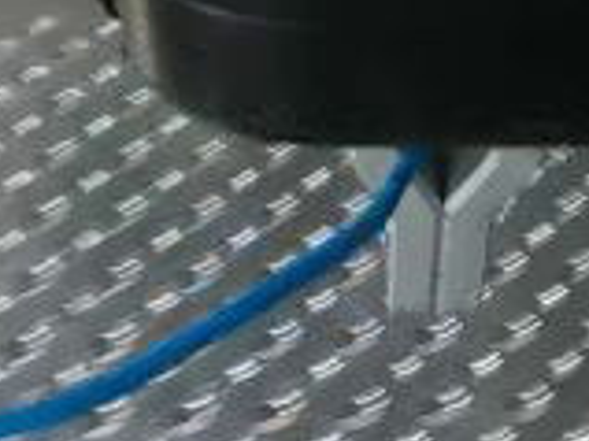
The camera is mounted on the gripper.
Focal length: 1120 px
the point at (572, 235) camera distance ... 11.8 inches.
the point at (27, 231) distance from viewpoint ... 11.6 inches.
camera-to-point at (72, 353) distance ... 10.7 inches.
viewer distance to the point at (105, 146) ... 12.3 inches.
